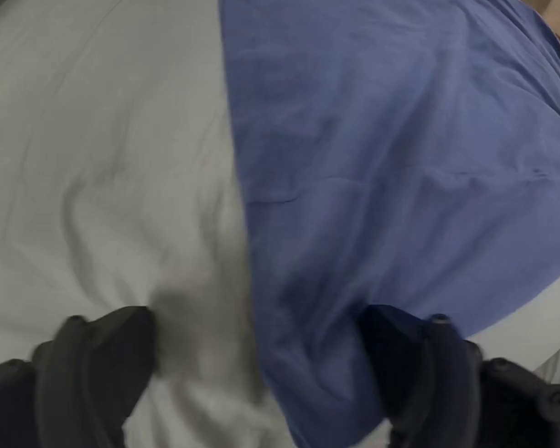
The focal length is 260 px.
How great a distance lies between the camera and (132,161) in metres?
0.112

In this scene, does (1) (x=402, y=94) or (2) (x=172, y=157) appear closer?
(2) (x=172, y=157)

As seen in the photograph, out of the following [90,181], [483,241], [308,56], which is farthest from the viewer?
[483,241]

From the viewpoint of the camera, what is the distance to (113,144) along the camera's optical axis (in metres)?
0.113

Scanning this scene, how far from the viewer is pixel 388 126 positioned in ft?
0.444

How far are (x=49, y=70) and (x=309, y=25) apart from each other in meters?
0.211

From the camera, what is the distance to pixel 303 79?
0.131m

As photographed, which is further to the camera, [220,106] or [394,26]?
[394,26]

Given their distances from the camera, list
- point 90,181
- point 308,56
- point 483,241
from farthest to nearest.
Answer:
point 483,241, point 308,56, point 90,181

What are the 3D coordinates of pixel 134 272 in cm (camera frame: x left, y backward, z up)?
(6.6, -10.5, -2.3)

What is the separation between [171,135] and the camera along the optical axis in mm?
117

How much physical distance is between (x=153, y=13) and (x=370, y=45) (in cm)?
17.0

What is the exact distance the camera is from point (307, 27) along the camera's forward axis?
143mm

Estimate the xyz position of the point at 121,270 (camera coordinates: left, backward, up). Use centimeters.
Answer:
(7.2, -10.4, -2.3)

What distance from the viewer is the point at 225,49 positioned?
133mm

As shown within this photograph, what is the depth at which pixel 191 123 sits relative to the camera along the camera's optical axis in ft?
0.390

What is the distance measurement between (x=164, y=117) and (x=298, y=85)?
0.075 meters

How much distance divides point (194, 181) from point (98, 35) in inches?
6.72

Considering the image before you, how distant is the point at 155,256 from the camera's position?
108 mm

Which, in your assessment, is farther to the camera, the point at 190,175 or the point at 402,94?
the point at 402,94

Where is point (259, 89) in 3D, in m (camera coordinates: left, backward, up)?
(0.010, -0.127, 0.072)

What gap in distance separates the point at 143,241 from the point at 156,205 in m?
0.018

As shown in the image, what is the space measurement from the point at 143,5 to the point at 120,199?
0.604 feet
